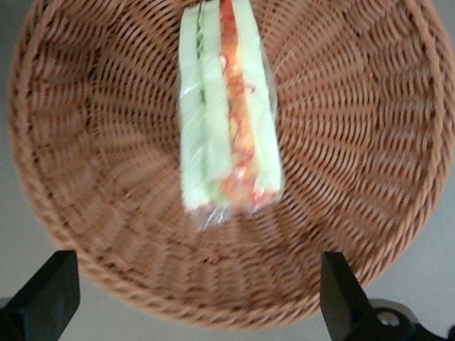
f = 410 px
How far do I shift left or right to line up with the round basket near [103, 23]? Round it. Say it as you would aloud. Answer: Left: three inches
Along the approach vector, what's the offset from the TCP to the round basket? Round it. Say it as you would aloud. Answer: Six inches
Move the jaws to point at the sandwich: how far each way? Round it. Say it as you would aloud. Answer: Right: zero inches; up: two inches
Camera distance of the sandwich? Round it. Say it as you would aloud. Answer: Nine inches
